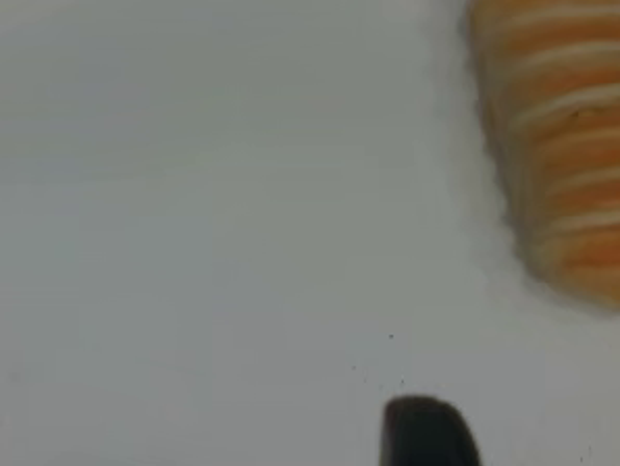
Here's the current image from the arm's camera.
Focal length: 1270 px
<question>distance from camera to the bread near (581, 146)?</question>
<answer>45.9 cm</answer>
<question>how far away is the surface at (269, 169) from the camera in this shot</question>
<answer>49.6 cm</answer>
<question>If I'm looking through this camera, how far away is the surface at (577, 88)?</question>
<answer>46.7 cm</answer>
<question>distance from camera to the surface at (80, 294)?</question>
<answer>47.6 cm</answer>
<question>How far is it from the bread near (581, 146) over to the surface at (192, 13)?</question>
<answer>16.5 cm</answer>
